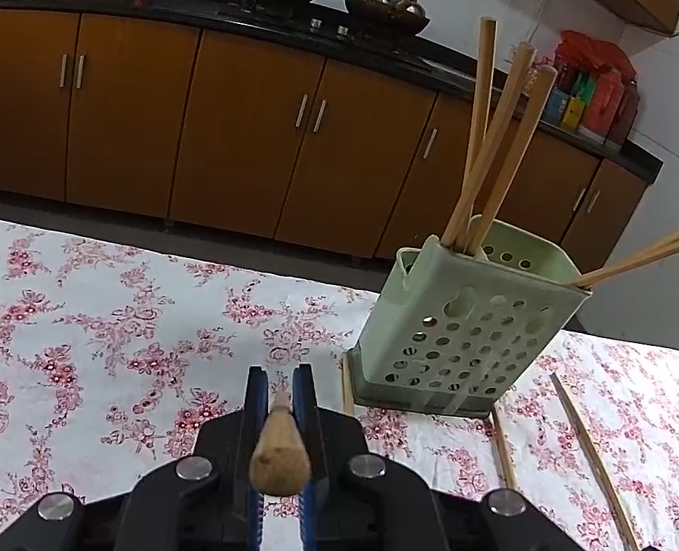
Looking at the spot at (597, 435) and the spot at (87, 235), the one further back is the spot at (87, 235).
Measured from the camera, the spot at (347, 206) is 1.5 m away.
The depth at the spot at (371, 259) is 1.8 m.
The depth of the spot at (51, 245) is 0.3 m.
Seen from the camera, the spot at (395, 125) lies at a depth of 1.4 m.
